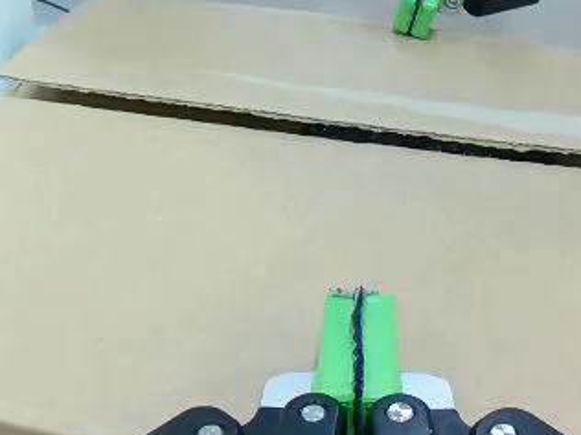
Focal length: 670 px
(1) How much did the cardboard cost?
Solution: I can't tell its price from a photo.
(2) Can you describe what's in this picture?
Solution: A wrist camera looks down past a closed gripper with bright green fingers at a large brown cardboard surface split by a dark gap, with another green-tipped gripper near the top edge.
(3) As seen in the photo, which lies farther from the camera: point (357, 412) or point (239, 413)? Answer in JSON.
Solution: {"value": "point (239, 413)"}
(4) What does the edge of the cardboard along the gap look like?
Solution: It looks rough and slightly ragged, with a dark gap beneath it.
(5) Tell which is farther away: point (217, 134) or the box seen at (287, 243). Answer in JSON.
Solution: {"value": "point (217, 134)"}
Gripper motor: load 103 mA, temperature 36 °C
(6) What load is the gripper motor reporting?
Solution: The gripper motor is reporting a load of 103 mA.
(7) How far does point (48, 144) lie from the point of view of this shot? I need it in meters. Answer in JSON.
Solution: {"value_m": 0.216}
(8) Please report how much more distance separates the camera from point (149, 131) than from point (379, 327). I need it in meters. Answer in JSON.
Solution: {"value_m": 0.096}
